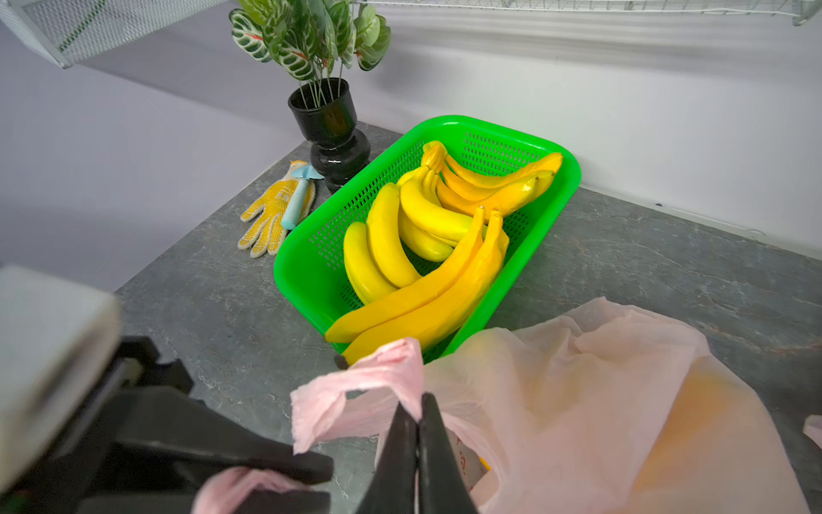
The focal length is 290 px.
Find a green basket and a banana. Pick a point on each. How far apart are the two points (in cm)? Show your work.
Green basket: at (486, 147), depth ≈ 45.6 cm
Banana: at (412, 297), depth ≈ 30.6 cm
Gap across the image ≈ 23.0 cm
Depth gap = 45.6 - 30.6 = 15.0 cm
Total distance = √(gap across the image² + depth gap²) = √(23.0² + 15.0²) = 27.5 cm
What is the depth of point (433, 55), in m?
0.51
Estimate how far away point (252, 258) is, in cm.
49.9
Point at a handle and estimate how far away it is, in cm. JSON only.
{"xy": [292, 213], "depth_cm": 50.5}
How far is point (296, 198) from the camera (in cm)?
52.3
